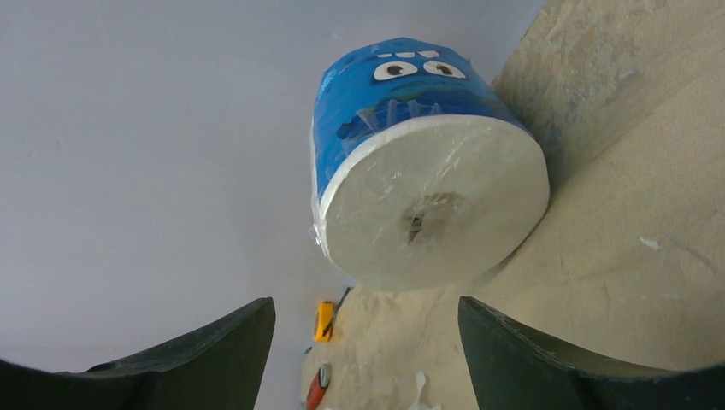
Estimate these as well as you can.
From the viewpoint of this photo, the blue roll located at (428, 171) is 15.3cm away.
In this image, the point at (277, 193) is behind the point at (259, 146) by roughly 5.2cm.
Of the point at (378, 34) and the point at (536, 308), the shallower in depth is the point at (536, 308).
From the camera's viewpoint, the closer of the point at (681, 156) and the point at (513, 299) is the point at (681, 156).
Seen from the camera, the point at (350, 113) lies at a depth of 16.8cm.
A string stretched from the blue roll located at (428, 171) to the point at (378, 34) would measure 11.5cm.
